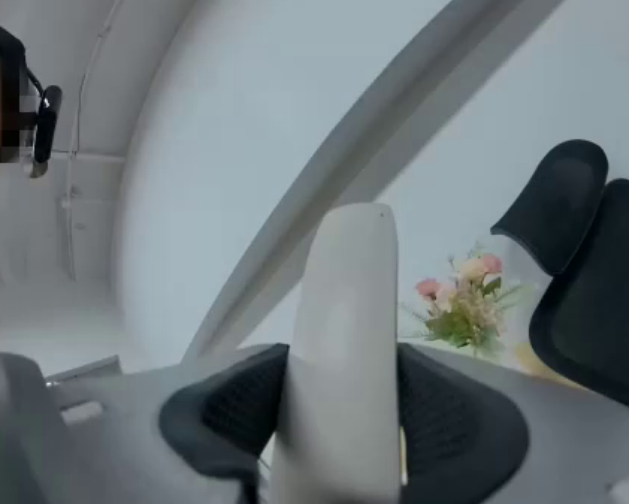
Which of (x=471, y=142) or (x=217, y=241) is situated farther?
(x=217, y=241)

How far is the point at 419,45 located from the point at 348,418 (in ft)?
2.395

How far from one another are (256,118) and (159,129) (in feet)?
2.943

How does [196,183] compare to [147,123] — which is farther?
[147,123]

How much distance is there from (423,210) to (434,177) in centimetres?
10.1

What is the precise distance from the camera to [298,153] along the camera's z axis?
59.4cm

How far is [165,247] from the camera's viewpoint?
44.22 inches

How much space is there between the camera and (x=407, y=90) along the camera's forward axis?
54.9cm

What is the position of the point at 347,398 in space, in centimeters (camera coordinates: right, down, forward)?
(1.3, 6.6, 9.1)

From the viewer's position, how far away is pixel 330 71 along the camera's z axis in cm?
50.6

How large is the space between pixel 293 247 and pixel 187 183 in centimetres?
57.2

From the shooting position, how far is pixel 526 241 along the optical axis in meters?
0.274

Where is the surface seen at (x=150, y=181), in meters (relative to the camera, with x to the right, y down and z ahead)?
(-1.011, -0.406, 1.197)

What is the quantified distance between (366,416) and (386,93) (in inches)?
27.19

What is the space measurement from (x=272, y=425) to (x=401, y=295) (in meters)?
0.633

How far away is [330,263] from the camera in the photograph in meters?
0.122

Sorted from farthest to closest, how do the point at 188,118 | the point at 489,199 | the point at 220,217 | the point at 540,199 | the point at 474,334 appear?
1. the point at 188,118
2. the point at 220,217
3. the point at 489,199
4. the point at 540,199
5. the point at 474,334

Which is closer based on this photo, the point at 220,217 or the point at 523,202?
the point at 523,202

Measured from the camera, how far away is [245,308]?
42.65 inches

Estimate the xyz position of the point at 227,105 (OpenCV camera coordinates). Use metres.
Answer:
(-0.343, -0.547, 0.739)

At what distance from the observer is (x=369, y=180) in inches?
26.47

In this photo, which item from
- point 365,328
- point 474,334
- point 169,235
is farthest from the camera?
point 169,235

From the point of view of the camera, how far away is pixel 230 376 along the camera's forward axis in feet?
0.248
